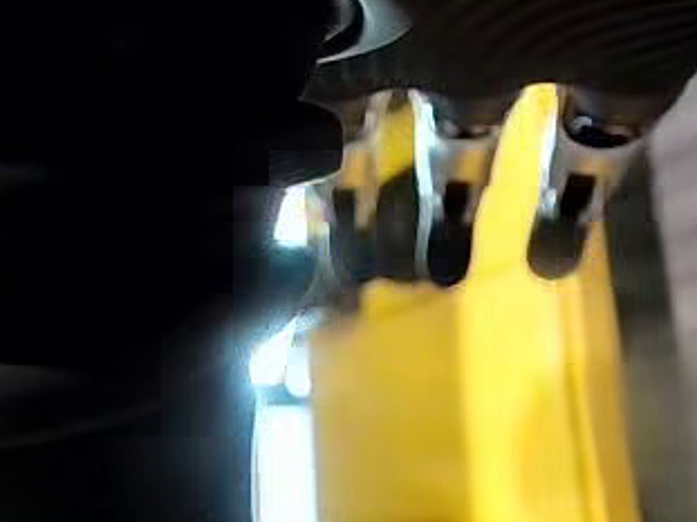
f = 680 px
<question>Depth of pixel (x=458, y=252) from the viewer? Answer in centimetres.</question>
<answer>16.3 centimetres</answer>
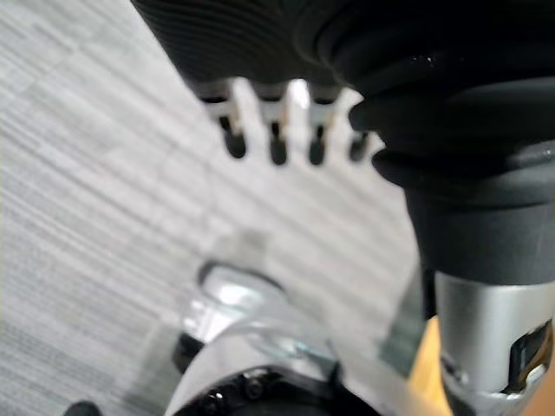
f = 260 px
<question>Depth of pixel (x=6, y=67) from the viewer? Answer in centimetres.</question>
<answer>45.2 centimetres</answer>
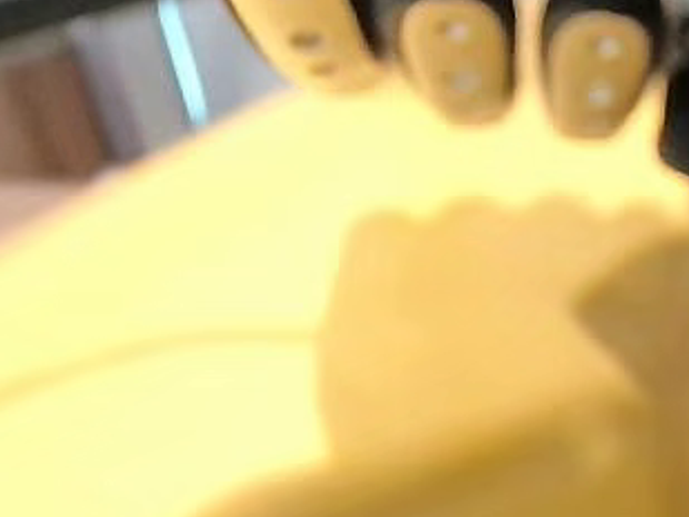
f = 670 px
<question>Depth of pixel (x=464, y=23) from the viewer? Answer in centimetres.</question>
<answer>8.7 centimetres</answer>
